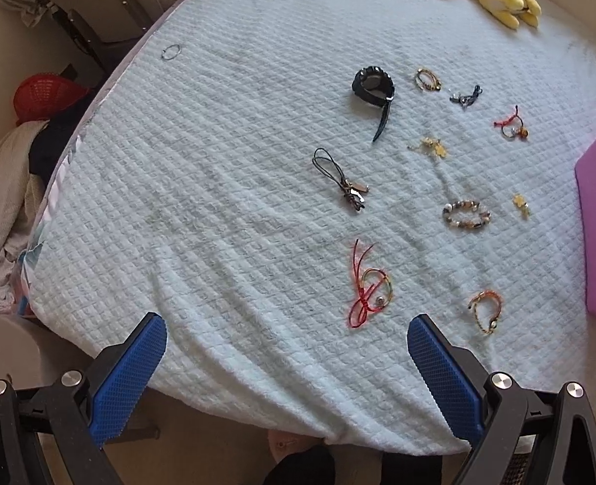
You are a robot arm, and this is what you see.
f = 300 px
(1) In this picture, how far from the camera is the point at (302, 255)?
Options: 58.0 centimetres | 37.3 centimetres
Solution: 37.3 centimetres
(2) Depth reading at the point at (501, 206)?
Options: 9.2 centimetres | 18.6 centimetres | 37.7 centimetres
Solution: 37.7 centimetres
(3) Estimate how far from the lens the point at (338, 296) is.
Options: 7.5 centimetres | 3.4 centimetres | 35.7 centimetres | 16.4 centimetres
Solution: 35.7 centimetres
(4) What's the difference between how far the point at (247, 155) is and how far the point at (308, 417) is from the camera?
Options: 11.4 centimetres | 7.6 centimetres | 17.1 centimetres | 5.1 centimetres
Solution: 11.4 centimetres
